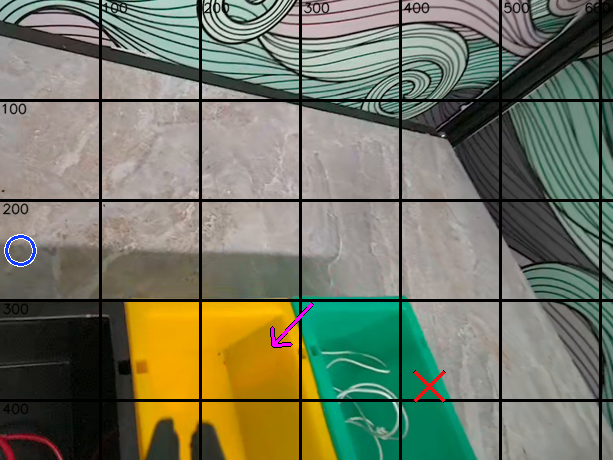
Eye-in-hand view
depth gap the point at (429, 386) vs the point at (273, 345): 0.065 m.
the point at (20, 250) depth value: 0.288 m.
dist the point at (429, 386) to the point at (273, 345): 0.130 m.
